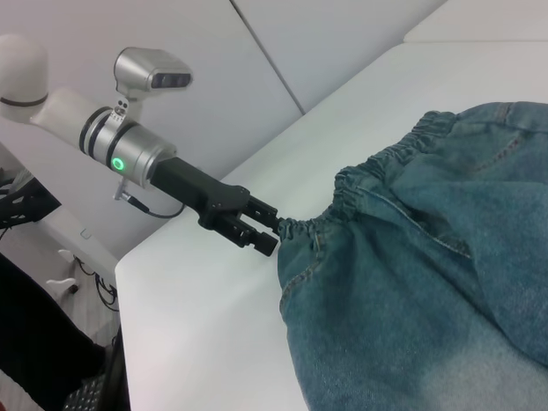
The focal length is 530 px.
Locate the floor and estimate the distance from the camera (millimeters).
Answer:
(89, 281), 2854 millimeters

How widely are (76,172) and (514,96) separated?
0.589 m

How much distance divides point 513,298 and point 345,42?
617mm

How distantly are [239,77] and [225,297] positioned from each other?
37.8 cm

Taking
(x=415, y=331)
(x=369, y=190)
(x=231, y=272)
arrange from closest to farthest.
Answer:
(x=415, y=331), (x=369, y=190), (x=231, y=272)

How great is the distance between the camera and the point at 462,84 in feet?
2.075

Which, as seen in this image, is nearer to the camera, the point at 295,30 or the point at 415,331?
the point at 415,331

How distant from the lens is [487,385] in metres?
0.321

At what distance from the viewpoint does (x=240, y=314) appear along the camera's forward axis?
529 millimetres

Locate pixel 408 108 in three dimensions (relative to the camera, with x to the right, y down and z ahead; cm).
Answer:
(16.7, -12.1, 66.5)

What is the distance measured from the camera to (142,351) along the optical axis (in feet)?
1.936

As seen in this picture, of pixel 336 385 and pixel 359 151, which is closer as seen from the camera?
pixel 336 385

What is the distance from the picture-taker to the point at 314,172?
0.677 m

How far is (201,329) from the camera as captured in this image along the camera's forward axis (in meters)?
0.553

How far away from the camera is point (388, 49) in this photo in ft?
2.899

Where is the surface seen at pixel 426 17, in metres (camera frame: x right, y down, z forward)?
(0.253, -0.313, 0.890)

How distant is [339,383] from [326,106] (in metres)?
0.551

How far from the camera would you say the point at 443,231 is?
0.414 meters
